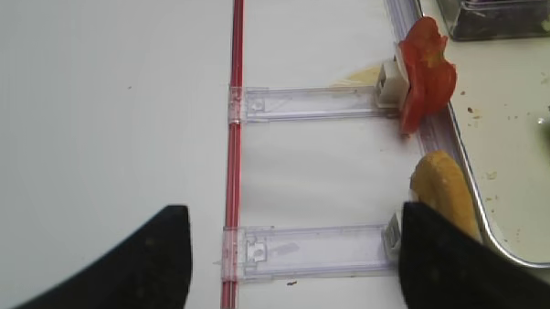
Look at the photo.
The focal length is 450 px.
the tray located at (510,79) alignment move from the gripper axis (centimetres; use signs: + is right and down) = 20.4, 3.8
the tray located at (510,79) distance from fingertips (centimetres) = 36.8
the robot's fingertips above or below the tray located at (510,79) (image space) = below
